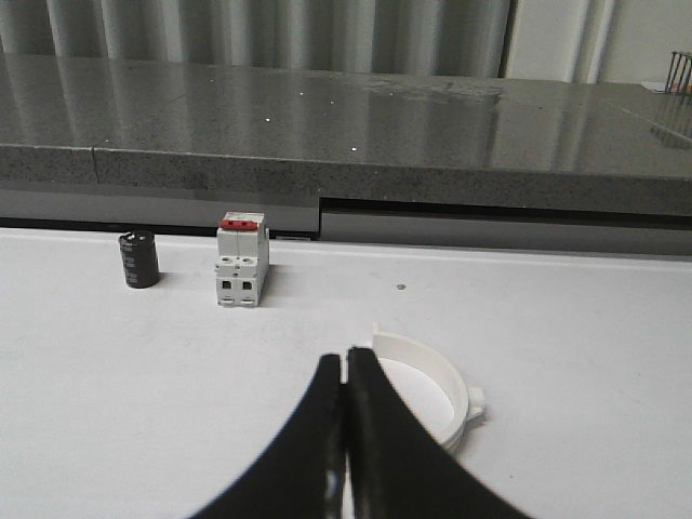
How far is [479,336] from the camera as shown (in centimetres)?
44.7

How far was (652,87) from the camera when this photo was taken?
103.6 cm

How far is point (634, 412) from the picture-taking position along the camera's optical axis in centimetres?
37.5

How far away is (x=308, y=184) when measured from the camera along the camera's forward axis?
546 millimetres

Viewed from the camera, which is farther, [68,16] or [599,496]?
[68,16]

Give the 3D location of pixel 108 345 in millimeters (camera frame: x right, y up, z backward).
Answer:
(-181, -76, -415)

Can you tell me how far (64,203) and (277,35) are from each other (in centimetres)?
63.7

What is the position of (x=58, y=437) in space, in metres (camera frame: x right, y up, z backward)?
(-0.176, -0.118, -0.334)

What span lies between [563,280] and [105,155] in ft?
1.565

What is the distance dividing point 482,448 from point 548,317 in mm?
179

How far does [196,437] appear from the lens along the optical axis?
338mm

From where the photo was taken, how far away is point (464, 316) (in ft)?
1.556

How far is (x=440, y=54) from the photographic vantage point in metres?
1.042

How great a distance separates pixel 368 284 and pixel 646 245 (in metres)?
0.323

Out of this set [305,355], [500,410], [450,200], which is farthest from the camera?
[450,200]

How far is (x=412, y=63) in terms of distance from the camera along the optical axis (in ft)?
3.476

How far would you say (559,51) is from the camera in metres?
1.026

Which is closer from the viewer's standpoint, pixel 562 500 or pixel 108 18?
pixel 562 500

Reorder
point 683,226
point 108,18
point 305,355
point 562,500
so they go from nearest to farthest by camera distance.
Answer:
point 562,500, point 305,355, point 683,226, point 108,18

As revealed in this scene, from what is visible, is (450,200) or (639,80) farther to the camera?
(639,80)

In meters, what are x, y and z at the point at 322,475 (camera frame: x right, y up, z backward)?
(-0.003, -0.030, -0.070)

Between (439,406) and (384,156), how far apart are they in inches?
11.07

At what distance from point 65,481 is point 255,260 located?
213 mm
